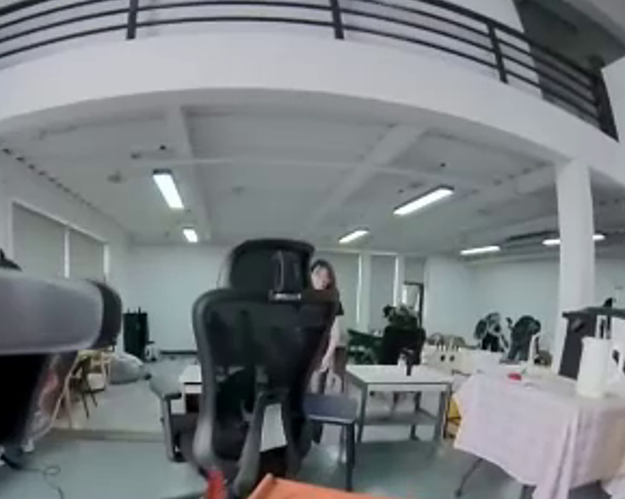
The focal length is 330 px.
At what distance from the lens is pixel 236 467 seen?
0.89m

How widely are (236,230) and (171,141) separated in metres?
2.93

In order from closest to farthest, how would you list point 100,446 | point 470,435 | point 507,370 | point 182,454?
point 182,454 → point 470,435 → point 100,446 → point 507,370

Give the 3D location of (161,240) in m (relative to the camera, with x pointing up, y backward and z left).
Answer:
(0.279, -5.762, 2.741)

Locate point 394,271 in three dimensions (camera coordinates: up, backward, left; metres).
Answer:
(-0.348, -6.112, -1.475)

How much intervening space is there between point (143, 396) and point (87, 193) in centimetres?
303.2

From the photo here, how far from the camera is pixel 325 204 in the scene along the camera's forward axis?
16.165ft

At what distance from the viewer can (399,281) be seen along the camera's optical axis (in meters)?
6.09

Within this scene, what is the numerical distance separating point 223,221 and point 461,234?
420.7cm

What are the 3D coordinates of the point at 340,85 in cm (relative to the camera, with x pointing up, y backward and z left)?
(110.2, -229.9, -21.7)

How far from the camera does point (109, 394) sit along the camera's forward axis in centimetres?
351.5

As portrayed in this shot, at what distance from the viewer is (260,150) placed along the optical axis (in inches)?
139.26

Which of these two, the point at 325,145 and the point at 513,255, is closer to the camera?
the point at 325,145

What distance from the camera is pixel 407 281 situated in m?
6.06

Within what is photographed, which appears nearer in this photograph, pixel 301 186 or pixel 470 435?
pixel 470 435

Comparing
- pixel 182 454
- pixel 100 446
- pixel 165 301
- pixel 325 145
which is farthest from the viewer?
pixel 165 301

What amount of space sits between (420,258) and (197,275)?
404.9cm

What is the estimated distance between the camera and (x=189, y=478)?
1565mm

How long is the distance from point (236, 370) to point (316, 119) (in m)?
2.59

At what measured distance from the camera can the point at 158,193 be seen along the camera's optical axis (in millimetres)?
4463

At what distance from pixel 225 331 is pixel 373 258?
532.2 cm

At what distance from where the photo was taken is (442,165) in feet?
12.57

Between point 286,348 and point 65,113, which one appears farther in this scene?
point 65,113
